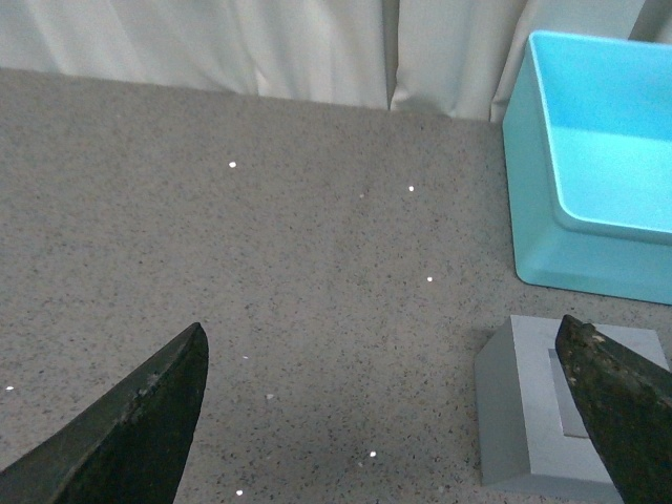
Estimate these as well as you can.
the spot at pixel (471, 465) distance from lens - 11.3 inches
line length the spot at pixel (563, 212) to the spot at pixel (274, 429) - 9.8 inches
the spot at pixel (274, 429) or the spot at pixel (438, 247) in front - the spot at pixel (274, 429)
